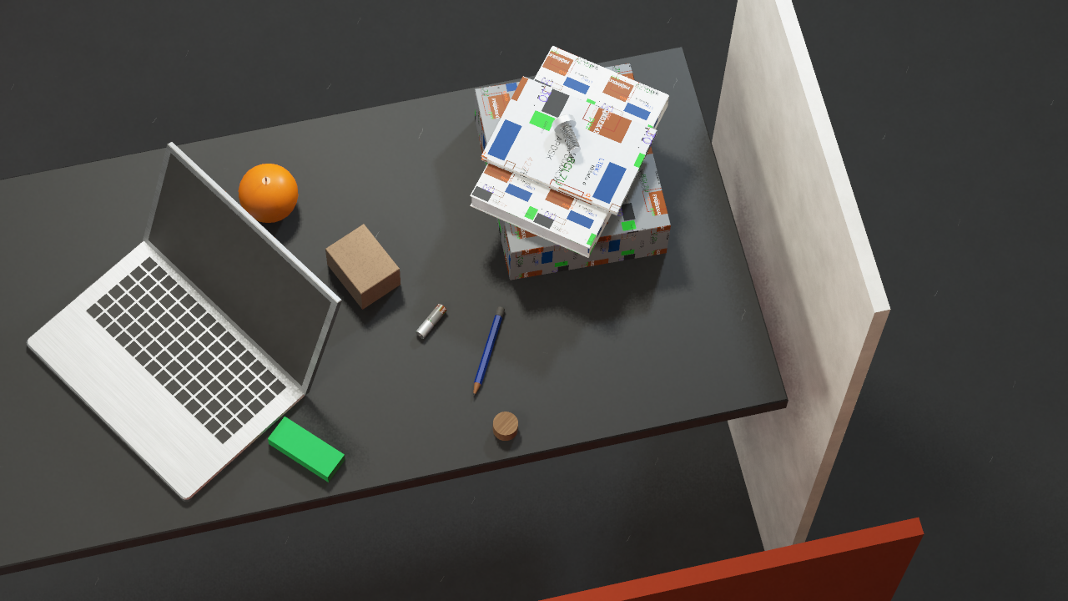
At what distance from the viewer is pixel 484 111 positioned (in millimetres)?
3310

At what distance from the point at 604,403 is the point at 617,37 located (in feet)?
4.33

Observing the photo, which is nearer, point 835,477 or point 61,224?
point 61,224

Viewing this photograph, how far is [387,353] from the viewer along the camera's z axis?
3254mm

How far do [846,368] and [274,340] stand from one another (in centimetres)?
73.4

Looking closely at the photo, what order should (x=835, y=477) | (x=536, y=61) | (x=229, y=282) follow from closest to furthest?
(x=229, y=282), (x=835, y=477), (x=536, y=61)

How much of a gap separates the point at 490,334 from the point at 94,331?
1.686 feet

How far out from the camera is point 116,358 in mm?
3230

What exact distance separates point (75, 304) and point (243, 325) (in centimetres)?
22.5

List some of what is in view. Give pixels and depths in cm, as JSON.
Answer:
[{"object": "laptop", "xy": [193, 333], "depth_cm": 324.6}, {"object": "block", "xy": [306, 449], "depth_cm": 317.6}]

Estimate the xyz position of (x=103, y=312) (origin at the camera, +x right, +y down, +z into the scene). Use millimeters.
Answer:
(-562, 16, 3256)

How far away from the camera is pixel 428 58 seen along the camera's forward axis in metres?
4.38

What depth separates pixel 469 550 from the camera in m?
4.01

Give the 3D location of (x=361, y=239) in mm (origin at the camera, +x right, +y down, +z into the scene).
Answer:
(-225, -80, 3266)

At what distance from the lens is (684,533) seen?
402.8cm

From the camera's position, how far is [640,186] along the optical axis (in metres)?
3.27

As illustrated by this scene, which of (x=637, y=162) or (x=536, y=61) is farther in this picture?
(x=536, y=61)

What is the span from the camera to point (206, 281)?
127.76 inches
